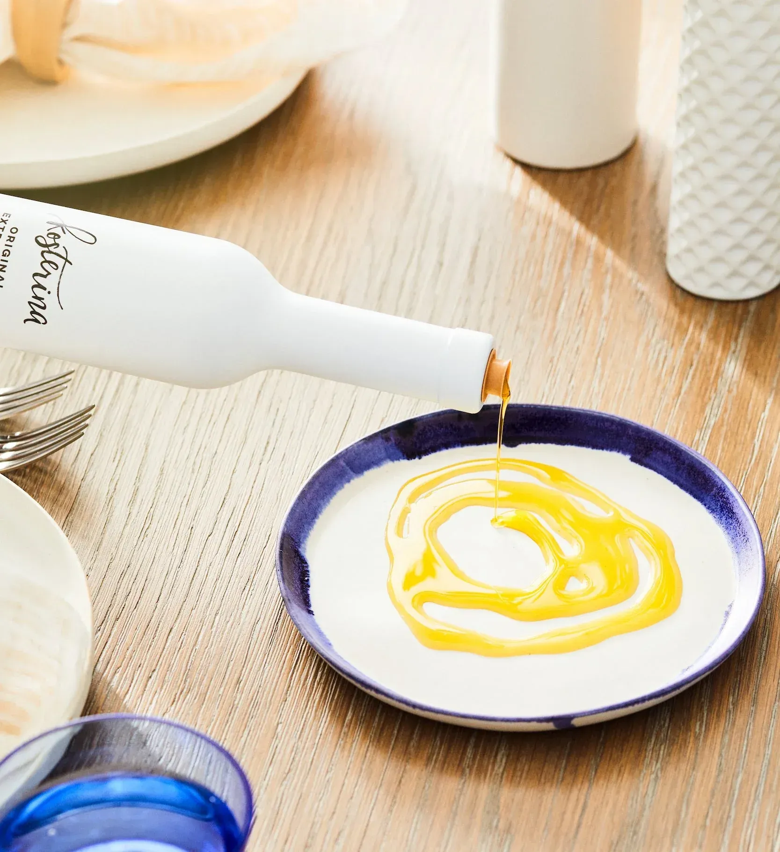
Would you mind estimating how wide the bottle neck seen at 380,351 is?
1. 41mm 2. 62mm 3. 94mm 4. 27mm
4.
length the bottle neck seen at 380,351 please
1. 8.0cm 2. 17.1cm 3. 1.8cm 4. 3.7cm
1.
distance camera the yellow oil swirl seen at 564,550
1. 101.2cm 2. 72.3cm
2.
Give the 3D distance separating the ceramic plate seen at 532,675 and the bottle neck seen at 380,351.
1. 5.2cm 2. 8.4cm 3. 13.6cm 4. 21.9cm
3.
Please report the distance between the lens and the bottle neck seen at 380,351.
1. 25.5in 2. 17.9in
1.
